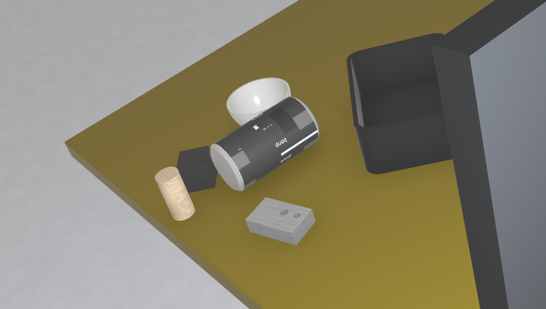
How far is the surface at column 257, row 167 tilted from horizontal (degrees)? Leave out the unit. 90
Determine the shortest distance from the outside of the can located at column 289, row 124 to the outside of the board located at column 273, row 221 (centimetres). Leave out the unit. 4
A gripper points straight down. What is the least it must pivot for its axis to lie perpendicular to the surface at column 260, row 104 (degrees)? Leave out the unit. 57
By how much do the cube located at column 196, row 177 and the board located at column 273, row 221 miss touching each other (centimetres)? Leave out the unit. 10
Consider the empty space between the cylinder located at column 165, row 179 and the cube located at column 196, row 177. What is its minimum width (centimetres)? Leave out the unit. 2
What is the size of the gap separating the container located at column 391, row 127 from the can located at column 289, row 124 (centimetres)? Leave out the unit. 5
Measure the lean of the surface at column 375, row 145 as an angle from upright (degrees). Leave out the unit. 0
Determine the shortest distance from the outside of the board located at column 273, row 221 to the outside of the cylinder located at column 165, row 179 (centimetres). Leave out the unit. 9
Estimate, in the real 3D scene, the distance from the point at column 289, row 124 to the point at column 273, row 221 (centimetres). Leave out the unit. 13
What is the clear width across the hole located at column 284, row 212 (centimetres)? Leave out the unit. 1
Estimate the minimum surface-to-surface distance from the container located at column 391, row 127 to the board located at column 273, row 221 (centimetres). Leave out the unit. 9
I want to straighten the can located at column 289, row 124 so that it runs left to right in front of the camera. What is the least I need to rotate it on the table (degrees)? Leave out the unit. 35
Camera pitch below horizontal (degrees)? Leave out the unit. 34
